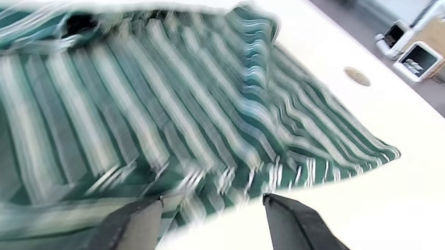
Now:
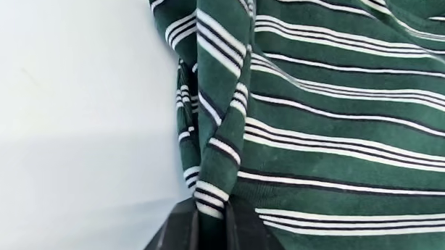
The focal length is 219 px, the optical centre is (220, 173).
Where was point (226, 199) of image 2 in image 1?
moved
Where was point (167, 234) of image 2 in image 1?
on the gripper
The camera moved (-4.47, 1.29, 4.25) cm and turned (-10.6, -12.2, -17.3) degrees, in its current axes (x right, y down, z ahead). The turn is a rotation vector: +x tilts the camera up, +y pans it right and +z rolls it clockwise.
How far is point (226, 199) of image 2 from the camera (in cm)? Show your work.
Match in image 1: it moved, so can't triangulate
Depth by eye ≈ 8.3 cm
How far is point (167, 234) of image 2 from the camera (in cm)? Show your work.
Match in image 1: it moves with the camera, so can't triangulate
Depth by eye ≈ 6.7 cm
